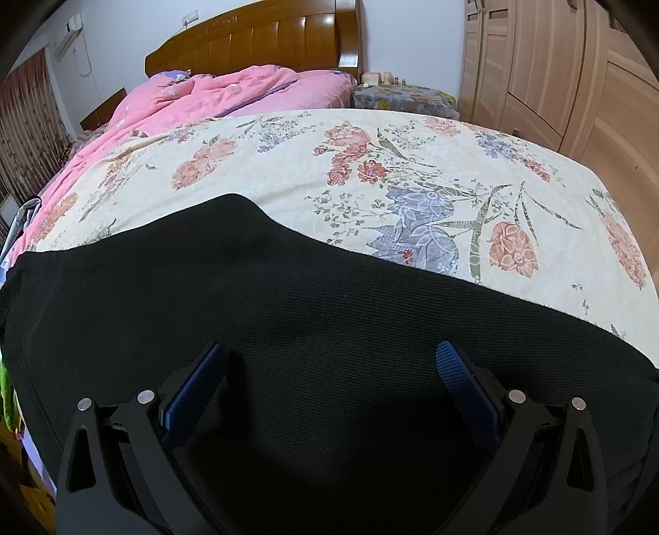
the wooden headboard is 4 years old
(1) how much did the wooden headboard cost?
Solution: i can't tell its price from the photo.
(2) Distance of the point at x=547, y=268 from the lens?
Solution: Approximately 13.8 cm.
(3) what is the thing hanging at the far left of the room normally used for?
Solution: covering a window
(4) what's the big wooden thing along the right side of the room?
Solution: it's a light wooden wardrobe with panelled doors.
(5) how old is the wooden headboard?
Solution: it's 4 years old.
